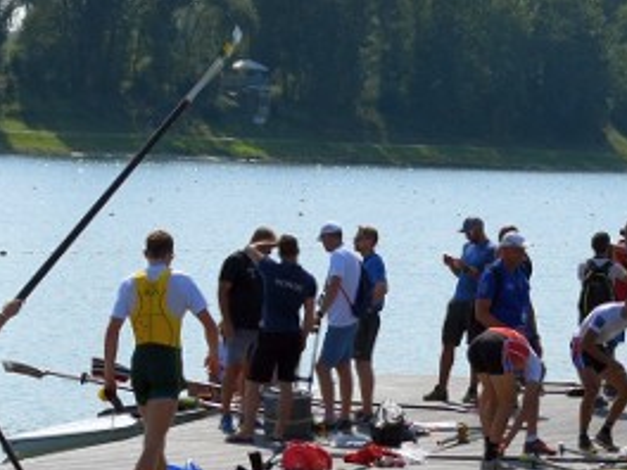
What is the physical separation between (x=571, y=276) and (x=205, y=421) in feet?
130

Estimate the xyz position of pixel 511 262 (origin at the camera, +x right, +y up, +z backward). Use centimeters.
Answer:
(184, -25, -2242)

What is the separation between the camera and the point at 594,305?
24.8 m

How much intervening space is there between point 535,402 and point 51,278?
34.8 meters

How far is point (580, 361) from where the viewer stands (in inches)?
865

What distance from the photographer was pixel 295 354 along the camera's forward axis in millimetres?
21323

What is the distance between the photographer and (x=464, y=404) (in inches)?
1042

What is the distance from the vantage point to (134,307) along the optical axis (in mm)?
16328

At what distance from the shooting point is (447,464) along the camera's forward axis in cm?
2167

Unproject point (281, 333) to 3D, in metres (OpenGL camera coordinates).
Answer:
(-0.28, -0.85, -21.02)

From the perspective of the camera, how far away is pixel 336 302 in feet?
72.5

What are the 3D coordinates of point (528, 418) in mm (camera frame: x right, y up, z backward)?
(1937, -1660, -21789)

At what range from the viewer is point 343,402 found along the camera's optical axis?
23.0 metres

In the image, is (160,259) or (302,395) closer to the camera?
(160,259)

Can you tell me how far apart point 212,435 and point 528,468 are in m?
3.06

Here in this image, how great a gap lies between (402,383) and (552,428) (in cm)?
477

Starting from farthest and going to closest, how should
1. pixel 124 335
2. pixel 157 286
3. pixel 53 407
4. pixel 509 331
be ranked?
1. pixel 124 335
2. pixel 53 407
3. pixel 509 331
4. pixel 157 286

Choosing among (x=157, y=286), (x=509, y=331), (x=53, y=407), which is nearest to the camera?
(x=157, y=286)

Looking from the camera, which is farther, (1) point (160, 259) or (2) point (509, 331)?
(2) point (509, 331)

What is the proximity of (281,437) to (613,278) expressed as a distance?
15.0ft

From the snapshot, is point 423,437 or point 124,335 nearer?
point 423,437

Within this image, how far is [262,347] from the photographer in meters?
21.2

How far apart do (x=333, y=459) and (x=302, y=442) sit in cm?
36
